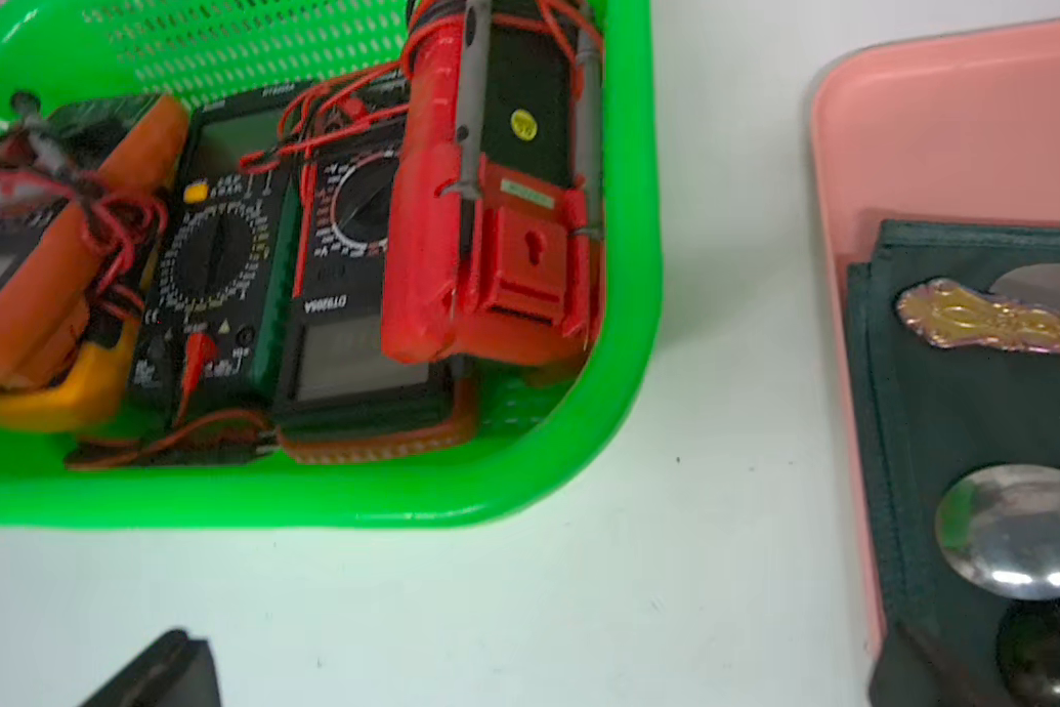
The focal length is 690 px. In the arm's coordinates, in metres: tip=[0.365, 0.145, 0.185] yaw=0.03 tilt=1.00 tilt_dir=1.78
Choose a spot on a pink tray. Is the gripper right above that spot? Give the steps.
Pink tray: at (1043, 86)
Going straight down, the gripper lands at: (678, 678)
Error right in the picture ≈ 0.171 m
Error up in the picture ≈ 0.204 m
Picture right, in the arm's axes = (cos(yaw), sin(yaw)) = (cos(0.03), sin(0.03)) = (1.000, 0.030)
Picture up, in the arm's axes = (-sin(yaw), cos(yaw)) = (-0.030, 1.000)
Move = error right × picture right + error up × picture up = 0.171 × (1.000, 0.030) + 0.204 × (-0.030, 1.000) = (0.165, 0.209) m
Goal = tip + move = (0.365, 0.145) + (0.165, 0.209) = (0.530, 0.354) m
Distance to move = √(0.165² + 0.209²) = 0.266 m
Lined up (within 0.02 m)? 0.266 ≥ 0.02, so no
